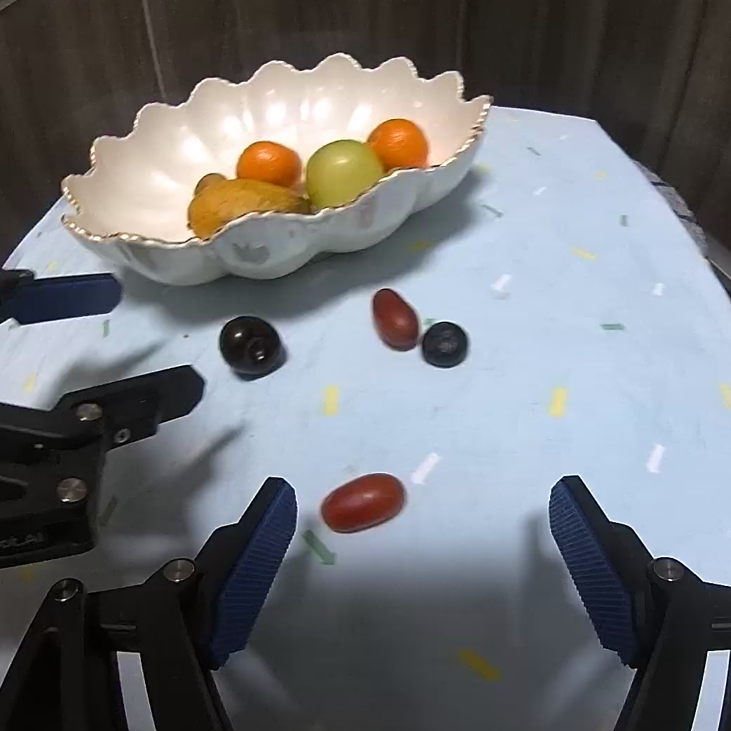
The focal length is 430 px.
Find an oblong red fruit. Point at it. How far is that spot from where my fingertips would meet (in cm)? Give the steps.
Where the fingertips would meet: at (425, 486), depth ~ 12.9 cm
Oblong red fruit: at (371, 499), depth ~ 14.1 cm
Ahead = object depth - fingertip depth = 14.1 - 12.9 = 1.2 cm
Right of the fingertips ~ -1.8 cm
Down from the fingertips ~ 0.8 cm
Distance = sqrt(ahead**2 + right**2 + down**2) = sqrt(1.2**2 + (-1.8)**2 + 0.8**2) = 2.3 cm
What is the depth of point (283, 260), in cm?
18.1
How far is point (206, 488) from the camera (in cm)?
15.3
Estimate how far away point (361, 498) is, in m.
0.14
